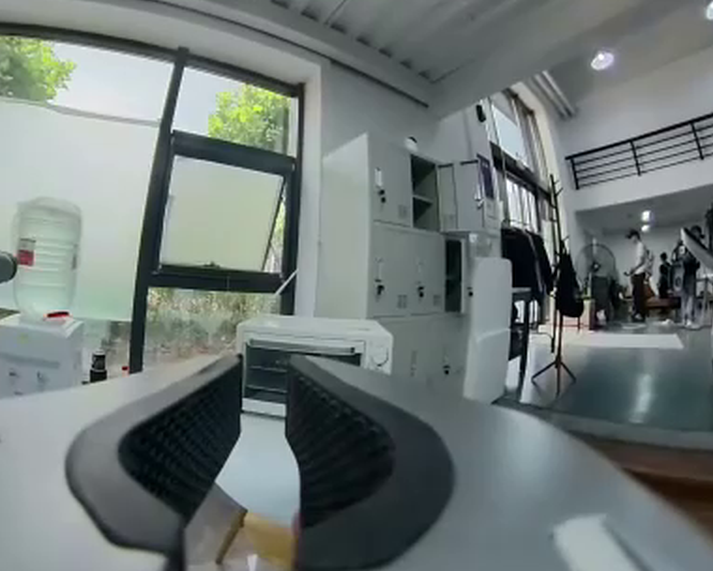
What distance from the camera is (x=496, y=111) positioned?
3878mm

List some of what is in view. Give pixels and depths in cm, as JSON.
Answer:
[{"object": "toaster oven", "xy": [353, 344], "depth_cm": 77.6}]

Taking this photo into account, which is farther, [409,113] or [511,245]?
[511,245]

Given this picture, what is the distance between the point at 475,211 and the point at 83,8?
8.316 ft

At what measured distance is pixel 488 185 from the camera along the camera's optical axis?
3.033 meters

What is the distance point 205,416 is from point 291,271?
174.6cm

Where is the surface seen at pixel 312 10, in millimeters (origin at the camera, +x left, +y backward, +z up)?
(156, -1330, 1765)

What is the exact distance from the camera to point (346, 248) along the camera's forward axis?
141.8 cm

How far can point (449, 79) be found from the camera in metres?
2.111

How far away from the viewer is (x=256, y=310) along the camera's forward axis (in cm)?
175.7

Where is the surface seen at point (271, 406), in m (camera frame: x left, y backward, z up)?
(0.219, -0.772, -0.346)

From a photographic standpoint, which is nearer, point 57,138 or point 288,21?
point 57,138

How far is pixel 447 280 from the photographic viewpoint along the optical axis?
170.0cm

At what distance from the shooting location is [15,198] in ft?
2.451

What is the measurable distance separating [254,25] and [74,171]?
1.418m

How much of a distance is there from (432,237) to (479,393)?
3.501ft

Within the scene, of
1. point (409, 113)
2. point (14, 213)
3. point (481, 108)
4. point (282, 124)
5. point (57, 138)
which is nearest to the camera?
point (14, 213)

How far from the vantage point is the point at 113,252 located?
1148mm
